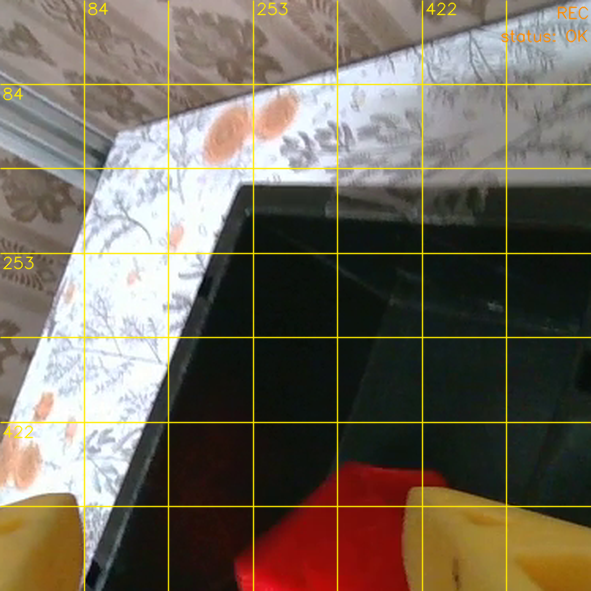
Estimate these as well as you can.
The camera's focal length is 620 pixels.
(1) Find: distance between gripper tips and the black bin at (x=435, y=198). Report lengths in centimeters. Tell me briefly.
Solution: The straight-line distance between the gripper tips and the black bin at (x=435, y=198) is 8.2 centimetres.
